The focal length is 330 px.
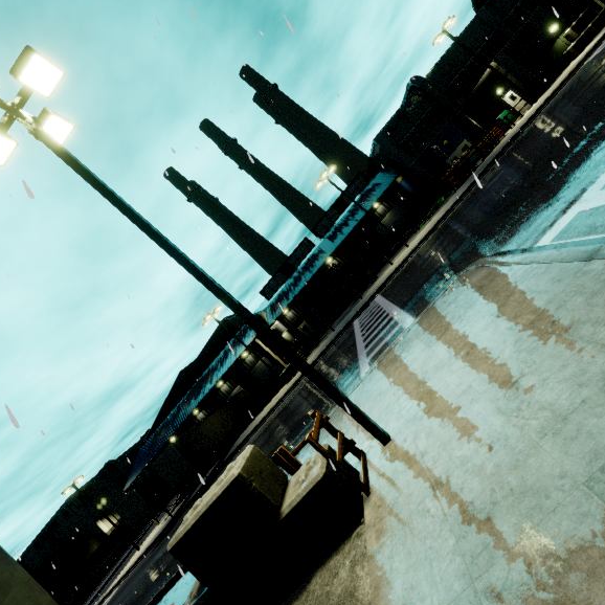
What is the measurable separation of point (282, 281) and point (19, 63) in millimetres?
43737

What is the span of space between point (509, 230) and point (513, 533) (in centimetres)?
921

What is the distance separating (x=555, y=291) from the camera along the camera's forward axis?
5.08 metres

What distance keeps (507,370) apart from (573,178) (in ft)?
23.3

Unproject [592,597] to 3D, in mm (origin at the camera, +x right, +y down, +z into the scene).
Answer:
(1875, 1898, 2231)

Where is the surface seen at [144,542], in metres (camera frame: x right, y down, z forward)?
(-16.88, 25.68, 36.85)

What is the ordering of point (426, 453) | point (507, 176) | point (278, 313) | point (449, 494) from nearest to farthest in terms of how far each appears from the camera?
point (449, 494) < point (426, 453) < point (507, 176) < point (278, 313)

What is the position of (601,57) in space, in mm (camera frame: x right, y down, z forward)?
(16746, -13771, 18281)

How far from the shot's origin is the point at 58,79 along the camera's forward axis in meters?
6.77

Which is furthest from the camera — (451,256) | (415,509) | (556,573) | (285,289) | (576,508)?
(285,289)

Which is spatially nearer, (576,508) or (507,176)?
(576,508)

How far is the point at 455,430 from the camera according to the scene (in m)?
4.71

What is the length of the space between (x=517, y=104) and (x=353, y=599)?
3556 cm

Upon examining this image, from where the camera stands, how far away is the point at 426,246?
72.8ft

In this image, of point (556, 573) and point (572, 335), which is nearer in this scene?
point (556, 573)

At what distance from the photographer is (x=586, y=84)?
16183mm

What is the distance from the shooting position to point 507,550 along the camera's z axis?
292cm

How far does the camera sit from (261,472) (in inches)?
236

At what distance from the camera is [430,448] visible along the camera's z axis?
4914 mm

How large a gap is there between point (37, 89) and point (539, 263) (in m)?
10.4

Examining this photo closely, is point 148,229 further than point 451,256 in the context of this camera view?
No

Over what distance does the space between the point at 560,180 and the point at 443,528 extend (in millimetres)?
9966

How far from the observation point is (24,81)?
249 inches
